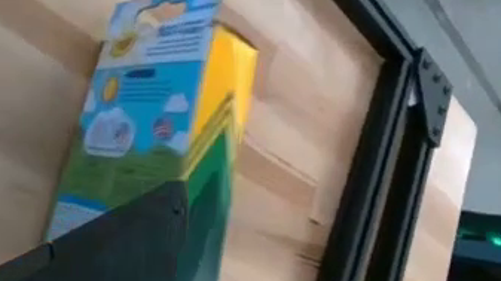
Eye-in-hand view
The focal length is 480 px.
Question: Looking at the picture, would you say the black frame rail at column 353, row 220 is left or right of the green-yellow crayon box at column 150, row 131?
Answer: right

Question: With respect to the camera, is the green-yellow crayon box at column 150, row 131 moved farther or closer when it's brought to the black frame rail at column 353, row 220?
Answer: farther

Question: The direction from the black frame rail at column 353, row 220 to the green-yellow crayon box at column 150, row 131 in the image: down or up?
Answer: up

